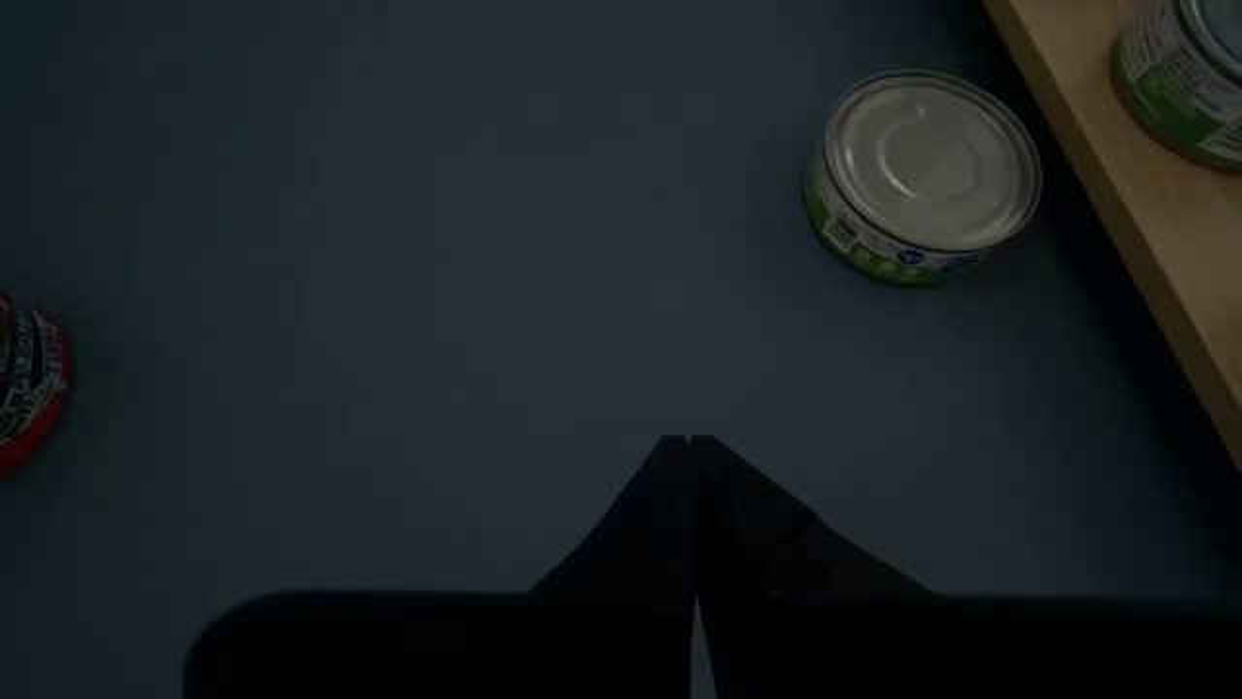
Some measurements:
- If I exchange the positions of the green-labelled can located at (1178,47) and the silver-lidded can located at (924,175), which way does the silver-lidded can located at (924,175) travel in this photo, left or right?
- right
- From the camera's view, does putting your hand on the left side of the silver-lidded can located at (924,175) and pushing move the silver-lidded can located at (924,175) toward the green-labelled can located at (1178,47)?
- yes
